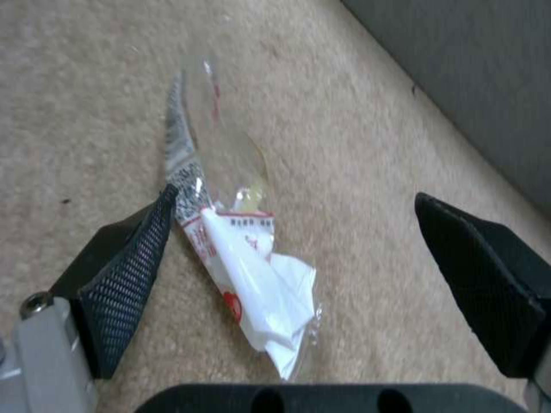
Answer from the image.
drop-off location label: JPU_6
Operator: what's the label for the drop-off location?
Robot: JPU_6
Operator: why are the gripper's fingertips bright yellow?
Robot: They aren't, they're black.
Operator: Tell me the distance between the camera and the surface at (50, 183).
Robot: 12.5 cm
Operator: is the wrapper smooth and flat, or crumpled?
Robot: It's crumpled.
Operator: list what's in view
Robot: plastic wrapper, beige carpet, gripper fingers, grey surface
